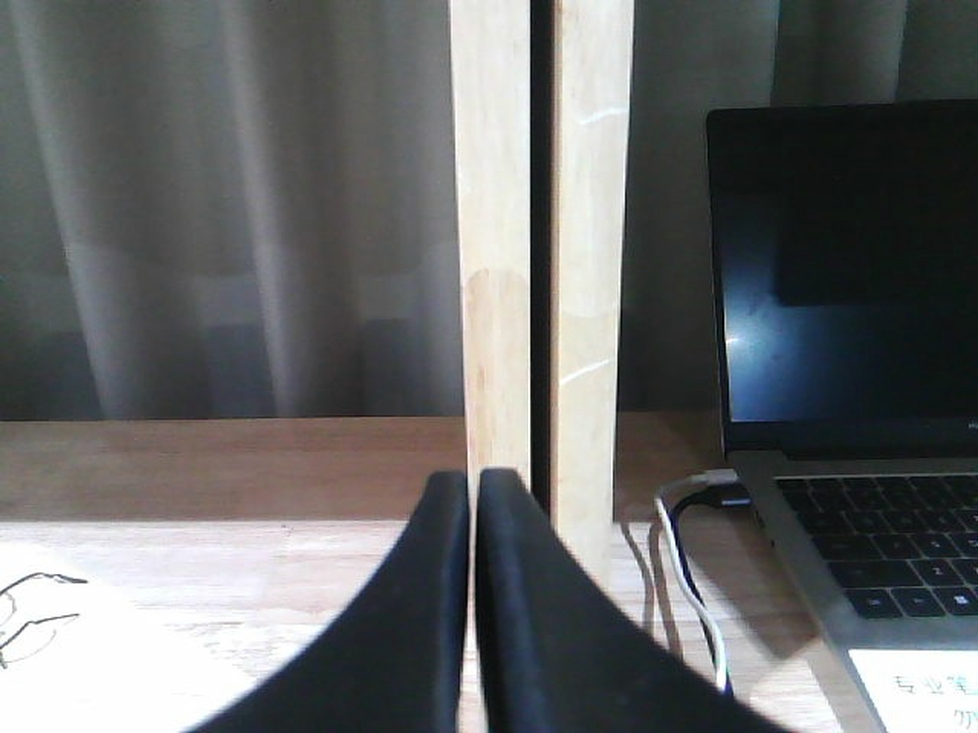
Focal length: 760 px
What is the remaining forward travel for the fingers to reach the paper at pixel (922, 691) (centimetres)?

Roughly 11.6 centimeters ahead of the tips.

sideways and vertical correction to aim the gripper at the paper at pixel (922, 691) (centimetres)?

Needs 17.5 centimeters to the right and 16.4 centimeters down to point at the paper at pixel (922, 691).

